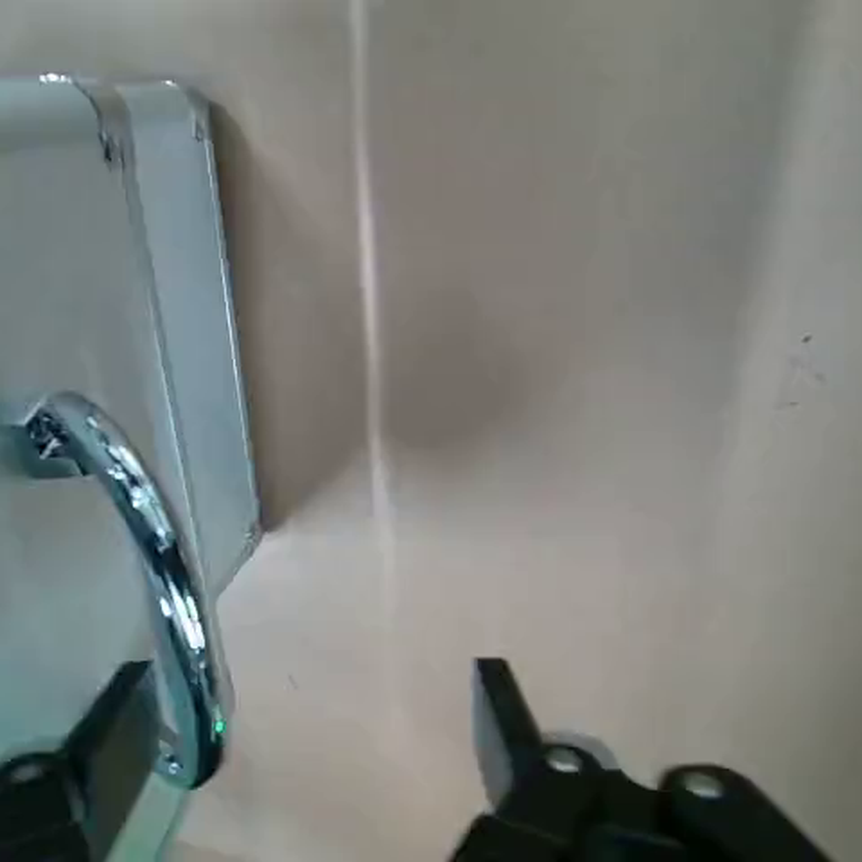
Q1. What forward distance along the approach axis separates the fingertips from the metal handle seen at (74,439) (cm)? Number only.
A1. 3.8

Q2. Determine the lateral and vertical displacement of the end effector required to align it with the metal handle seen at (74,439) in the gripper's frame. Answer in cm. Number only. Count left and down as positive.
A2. (6.8, -4.9)

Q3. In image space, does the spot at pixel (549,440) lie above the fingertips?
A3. yes

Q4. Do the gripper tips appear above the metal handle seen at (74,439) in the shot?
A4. no

